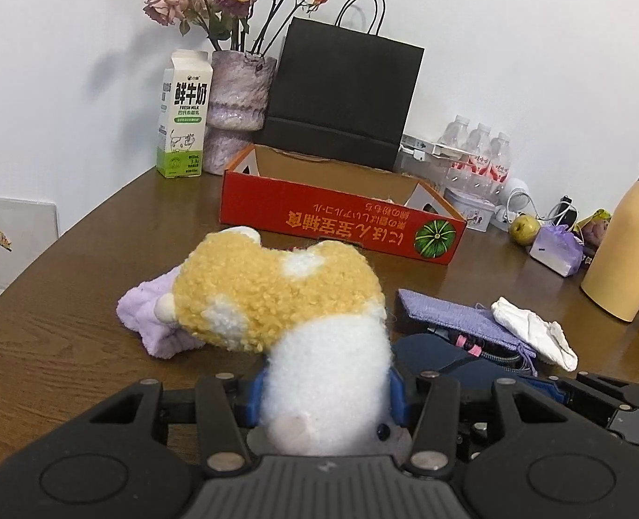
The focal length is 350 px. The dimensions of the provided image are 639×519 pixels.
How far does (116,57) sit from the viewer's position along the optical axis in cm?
59.2

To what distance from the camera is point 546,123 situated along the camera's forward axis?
0.716m

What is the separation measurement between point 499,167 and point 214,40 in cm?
66.6

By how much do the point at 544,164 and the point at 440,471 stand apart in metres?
0.967

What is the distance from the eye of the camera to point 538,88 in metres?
0.674

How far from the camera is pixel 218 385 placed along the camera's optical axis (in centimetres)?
9.5

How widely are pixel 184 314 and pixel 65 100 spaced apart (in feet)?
2.764

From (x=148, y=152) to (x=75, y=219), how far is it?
11.55 inches

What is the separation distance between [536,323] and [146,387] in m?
0.358

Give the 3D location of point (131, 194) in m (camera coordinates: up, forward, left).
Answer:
(0.103, 0.480, 0.292)

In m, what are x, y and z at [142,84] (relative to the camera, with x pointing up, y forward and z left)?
(0.394, 0.633, 0.396)

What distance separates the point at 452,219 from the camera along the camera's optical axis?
442 mm

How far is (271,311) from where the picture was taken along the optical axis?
135 millimetres

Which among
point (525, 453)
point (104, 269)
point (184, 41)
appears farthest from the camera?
point (184, 41)

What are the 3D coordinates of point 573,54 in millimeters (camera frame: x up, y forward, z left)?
(561, 618, -670)

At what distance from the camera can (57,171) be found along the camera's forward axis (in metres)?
0.693

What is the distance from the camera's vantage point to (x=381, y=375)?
0.384 ft

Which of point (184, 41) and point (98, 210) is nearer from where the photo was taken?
point (98, 210)

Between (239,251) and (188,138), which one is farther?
(188,138)

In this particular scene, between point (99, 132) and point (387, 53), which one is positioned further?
point (99, 132)

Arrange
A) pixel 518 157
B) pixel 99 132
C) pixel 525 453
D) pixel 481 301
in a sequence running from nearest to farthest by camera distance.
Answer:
pixel 525 453 < pixel 481 301 < pixel 99 132 < pixel 518 157

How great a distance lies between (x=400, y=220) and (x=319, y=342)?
0.344 meters

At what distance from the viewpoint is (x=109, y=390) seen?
18.4 centimetres
